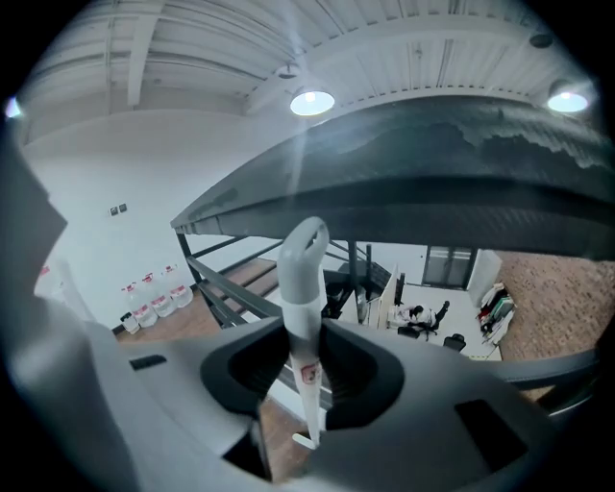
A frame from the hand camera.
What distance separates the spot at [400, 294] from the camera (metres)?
4.419 metres

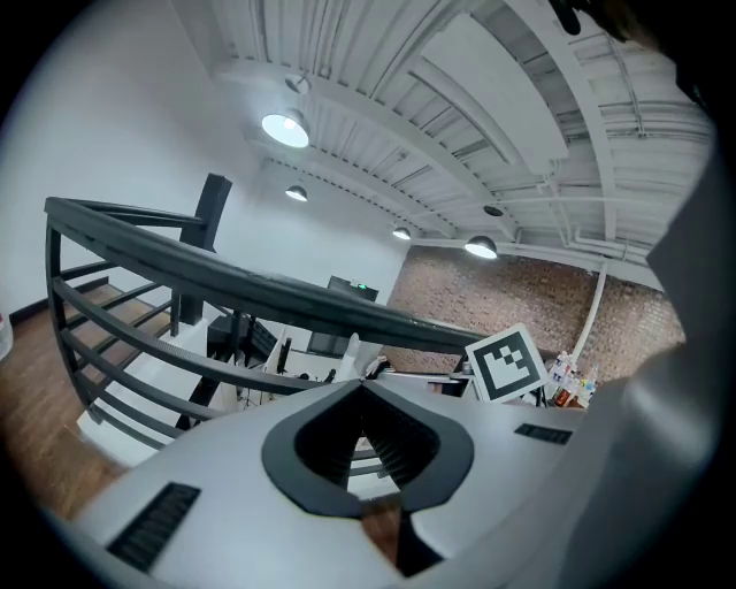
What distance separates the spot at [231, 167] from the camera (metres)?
2.682 metres

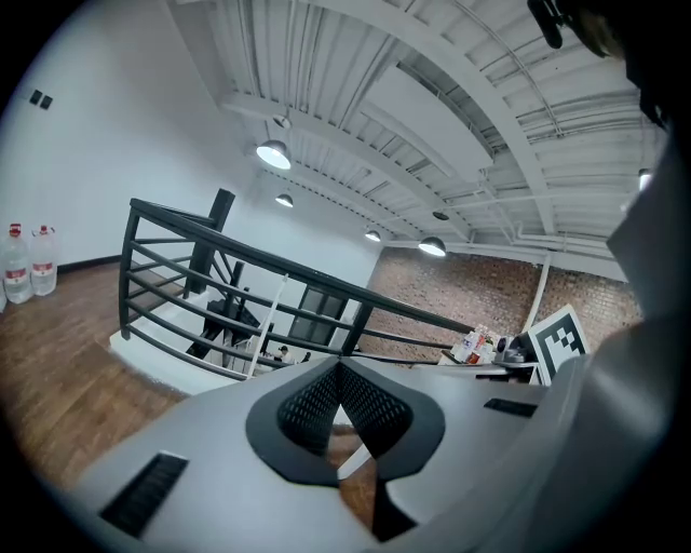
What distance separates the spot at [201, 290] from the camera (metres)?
1.571 metres

